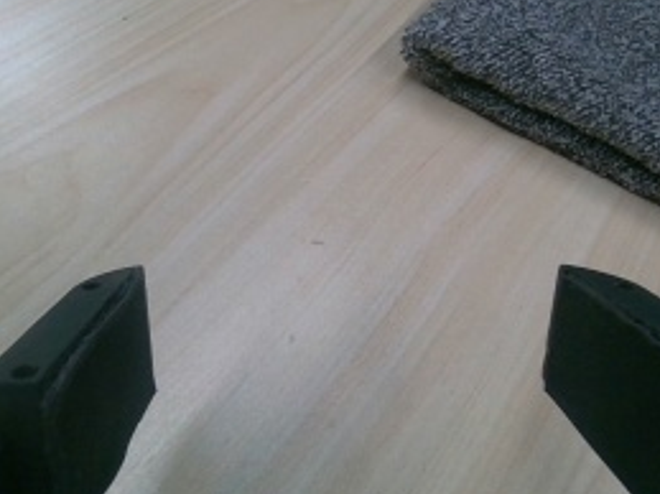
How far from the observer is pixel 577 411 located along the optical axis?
0.091m

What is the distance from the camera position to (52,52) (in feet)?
0.635

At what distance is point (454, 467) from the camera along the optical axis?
0.134 metres

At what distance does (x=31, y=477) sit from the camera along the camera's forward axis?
6.3 cm

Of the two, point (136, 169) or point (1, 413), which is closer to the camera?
point (1, 413)

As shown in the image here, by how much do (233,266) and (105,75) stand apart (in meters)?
0.091

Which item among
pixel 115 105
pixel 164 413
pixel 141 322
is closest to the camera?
pixel 141 322

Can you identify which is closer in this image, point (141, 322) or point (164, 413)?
point (141, 322)

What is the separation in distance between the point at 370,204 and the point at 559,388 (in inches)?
3.60

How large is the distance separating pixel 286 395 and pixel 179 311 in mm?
37

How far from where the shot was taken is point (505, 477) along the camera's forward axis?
0.440 feet

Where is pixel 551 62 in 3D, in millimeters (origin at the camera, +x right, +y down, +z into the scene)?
(71, -60, 186)

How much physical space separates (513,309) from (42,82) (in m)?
0.170

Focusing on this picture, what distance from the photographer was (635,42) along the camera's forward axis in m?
0.214

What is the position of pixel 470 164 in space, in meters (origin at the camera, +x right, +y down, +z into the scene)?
(0.047, -0.028, 0.191)

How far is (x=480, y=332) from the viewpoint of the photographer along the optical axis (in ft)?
0.510

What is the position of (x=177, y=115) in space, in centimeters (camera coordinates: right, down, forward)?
(-5.2, -4.4, 18.5)

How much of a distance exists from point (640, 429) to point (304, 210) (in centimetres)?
11.2

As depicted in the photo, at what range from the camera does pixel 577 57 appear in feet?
0.622

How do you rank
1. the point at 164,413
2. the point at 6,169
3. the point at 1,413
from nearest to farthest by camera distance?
the point at 1,413, the point at 164,413, the point at 6,169

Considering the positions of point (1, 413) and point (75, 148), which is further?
point (75, 148)

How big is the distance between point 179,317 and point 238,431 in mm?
34

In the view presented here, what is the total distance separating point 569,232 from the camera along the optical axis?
180 mm
